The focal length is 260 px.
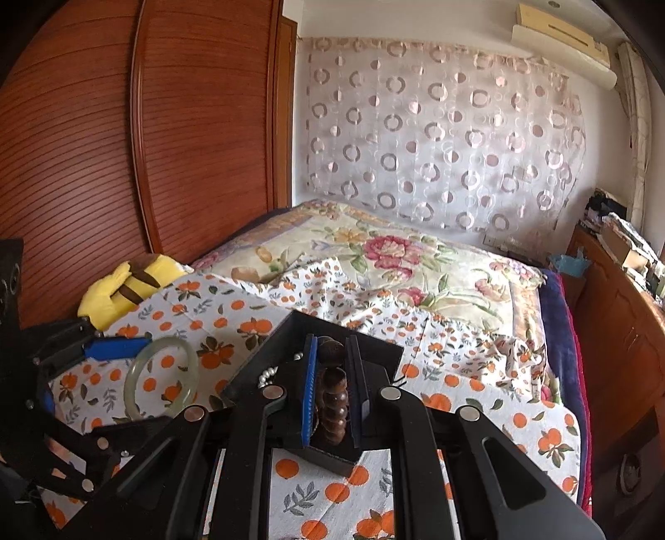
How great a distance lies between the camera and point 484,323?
2.370 feet

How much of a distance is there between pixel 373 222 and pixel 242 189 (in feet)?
2.270

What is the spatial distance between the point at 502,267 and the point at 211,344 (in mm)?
1205

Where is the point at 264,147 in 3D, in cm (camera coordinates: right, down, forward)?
(-33.5, -66.9, 113.4)

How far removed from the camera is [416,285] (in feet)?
2.926

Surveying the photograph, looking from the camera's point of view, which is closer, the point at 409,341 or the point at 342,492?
the point at 342,492

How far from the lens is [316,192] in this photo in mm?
2230

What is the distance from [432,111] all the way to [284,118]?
3.906ft

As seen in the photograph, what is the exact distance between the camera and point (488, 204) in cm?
160.1

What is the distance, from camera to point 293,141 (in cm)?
206.6

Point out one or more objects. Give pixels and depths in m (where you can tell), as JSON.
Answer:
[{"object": "beads", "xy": [332, 394], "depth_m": 0.116}, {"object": "bangle", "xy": [162, 378]}, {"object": "box", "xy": [266, 361], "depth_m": 0.243}]

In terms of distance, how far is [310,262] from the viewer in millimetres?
971

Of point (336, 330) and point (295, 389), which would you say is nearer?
point (295, 389)

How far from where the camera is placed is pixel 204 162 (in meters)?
0.861

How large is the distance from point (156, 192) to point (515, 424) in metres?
1.080

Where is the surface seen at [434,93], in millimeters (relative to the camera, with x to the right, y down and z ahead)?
(744, -1339, 1364)

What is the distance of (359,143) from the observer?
183.9 cm

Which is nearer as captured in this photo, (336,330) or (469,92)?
(336,330)
